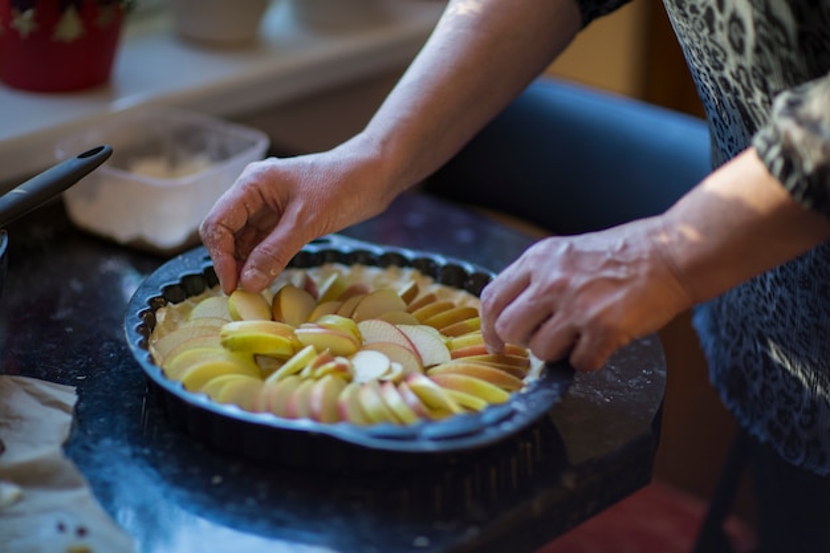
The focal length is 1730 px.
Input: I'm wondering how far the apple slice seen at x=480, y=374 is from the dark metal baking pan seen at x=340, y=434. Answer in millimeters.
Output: 131 millimeters
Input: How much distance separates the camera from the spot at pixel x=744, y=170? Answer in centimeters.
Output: 106.5 centimeters
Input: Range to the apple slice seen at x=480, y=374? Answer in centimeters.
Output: 115.6 centimeters
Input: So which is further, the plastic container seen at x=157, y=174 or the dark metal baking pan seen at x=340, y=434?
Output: the plastic container
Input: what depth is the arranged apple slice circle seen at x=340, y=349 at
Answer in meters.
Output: 1.176 meters
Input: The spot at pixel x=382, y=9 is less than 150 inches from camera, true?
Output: yes
